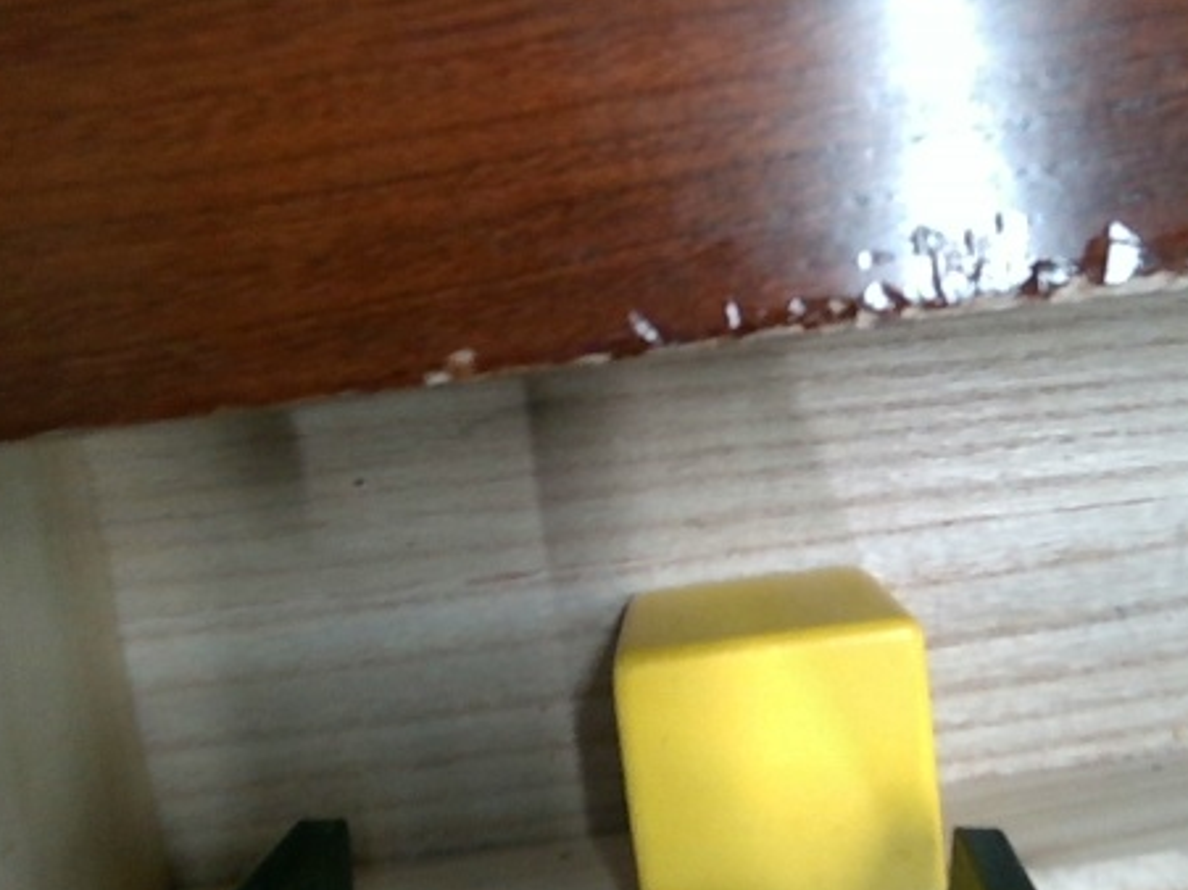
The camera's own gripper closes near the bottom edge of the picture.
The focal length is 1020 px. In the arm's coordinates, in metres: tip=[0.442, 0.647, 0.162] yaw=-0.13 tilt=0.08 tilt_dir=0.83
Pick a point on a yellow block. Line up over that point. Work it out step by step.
Yellow block: pixel (781, 757)
Where the gripper would land: (661, 851)
Error right in the image ≈ 0.019 m
Error up in the image ≈ 0.017 m
Image right, in the arm's axes = (cos(yaw), sin(yaw)) = (cos(-0.13), sin(-0.13)) = (0.992, -0.130)
Image up, in the arm's axes = (-sin(yaw), cos(yaw)) = (0.130, 0.992)
Move = error right × image right + error up × image up = 0.019 × (0.992, -0.130) + 0.017 × (0.130, 0.992) = (0.021, 0.014) m
Target = tip + move = (0.442, 0.647) + (0.021, 0.014) = (0.463, 0.661) m
Distance to move = √(0.021² + 0.014²) = 0.025 m
Lined up before moving (within 0.02 m)? 0.025 ≥ 0.02, so no
